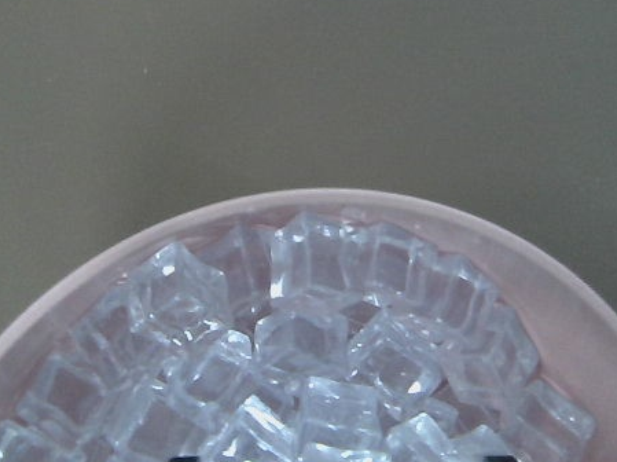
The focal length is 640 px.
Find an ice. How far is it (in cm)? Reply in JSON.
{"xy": [337, 411], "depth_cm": 18.4}
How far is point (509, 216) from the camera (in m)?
0.258
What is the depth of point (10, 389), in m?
0.155
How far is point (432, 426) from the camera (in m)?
0.187
